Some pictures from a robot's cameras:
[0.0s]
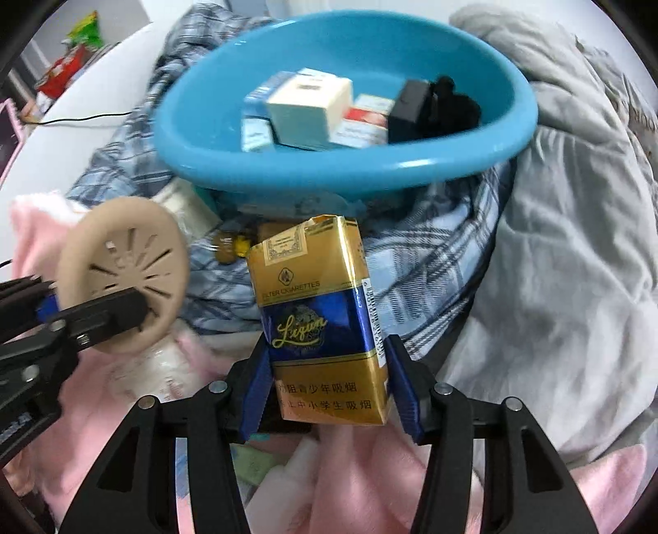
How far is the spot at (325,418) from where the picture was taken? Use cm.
9.6
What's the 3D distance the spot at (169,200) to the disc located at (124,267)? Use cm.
12.0
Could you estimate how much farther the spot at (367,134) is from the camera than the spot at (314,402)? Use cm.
9.7
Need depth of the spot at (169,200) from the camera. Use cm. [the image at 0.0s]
18.0
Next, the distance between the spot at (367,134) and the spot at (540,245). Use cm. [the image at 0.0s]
16.3
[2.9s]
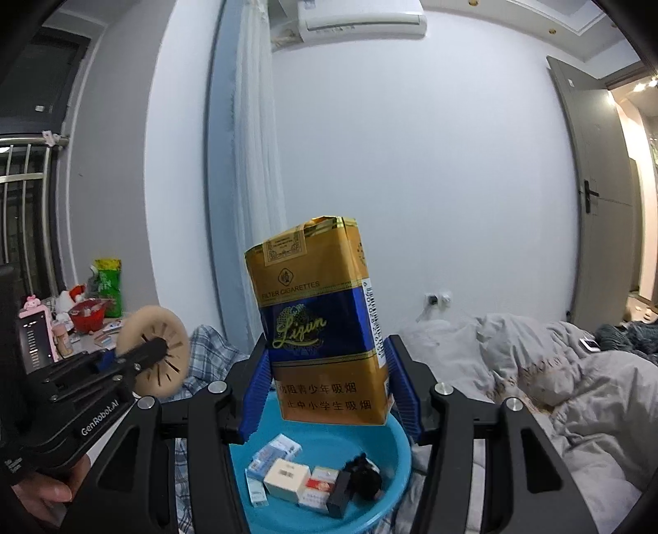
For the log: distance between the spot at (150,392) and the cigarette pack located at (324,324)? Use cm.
16.6
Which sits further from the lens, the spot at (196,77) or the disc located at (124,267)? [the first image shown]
spot at (196,77)
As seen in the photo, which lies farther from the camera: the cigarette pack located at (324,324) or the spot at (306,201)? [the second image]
spot at (306,201)
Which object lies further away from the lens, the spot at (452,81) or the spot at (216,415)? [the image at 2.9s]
spot at (452,81)
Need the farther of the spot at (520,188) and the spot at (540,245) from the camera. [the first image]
spot at (520,188)
